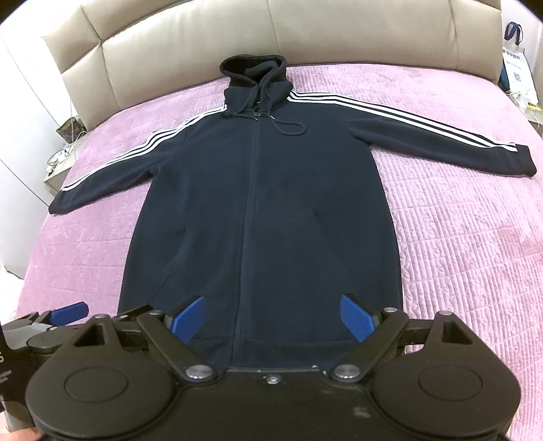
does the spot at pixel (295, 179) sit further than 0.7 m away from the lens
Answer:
no
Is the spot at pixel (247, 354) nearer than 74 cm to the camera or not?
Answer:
yes
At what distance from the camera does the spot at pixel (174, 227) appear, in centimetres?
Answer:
I'd say 46.5 cm.
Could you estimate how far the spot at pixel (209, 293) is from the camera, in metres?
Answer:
It's about 0.385 m away.
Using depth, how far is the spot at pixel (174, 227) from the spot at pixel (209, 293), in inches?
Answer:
Estimated: 6.5 in.
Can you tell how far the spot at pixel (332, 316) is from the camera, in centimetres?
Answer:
Its depth is about 33.3 cm.
